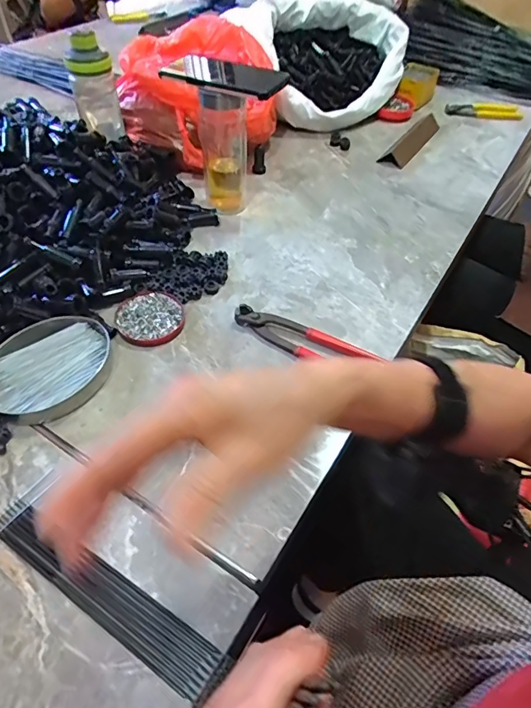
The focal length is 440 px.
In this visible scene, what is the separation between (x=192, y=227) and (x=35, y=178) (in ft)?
0.712

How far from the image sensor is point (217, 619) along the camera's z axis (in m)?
0.346

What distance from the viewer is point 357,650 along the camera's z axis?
0.574 meters

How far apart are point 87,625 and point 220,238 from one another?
1.621ft

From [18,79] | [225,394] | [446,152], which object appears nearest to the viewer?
[225,394]

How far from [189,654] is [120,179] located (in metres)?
0.580

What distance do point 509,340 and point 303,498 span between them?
604 millimetres

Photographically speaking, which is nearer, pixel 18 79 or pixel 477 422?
pixel 477 422

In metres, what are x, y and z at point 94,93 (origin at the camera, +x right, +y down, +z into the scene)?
(-0.281, -0.429, 0.732)

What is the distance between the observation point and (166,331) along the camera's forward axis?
530 millimetres

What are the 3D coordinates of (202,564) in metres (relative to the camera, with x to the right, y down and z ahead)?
(-0.053, 0.176, 0.372)

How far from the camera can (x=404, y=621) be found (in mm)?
509

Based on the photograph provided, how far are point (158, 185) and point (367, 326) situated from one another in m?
0.413

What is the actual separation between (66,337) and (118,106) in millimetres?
453

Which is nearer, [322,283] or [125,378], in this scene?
[125,378]

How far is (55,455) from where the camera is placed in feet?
1.400

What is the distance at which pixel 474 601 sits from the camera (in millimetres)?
494

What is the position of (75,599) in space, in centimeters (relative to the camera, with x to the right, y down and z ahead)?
(-15.0, 19.3, 35.0)

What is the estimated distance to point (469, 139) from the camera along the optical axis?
88.2 centimetres

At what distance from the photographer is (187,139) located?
704 mm

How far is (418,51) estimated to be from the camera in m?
1.106

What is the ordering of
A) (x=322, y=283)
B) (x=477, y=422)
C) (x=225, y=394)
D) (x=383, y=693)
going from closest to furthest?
(x=225, y=394)
(x=477, y=422)
(x=383, y=693)
(x=322, y=283)

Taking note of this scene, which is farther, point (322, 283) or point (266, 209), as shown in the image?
point (266, 209)
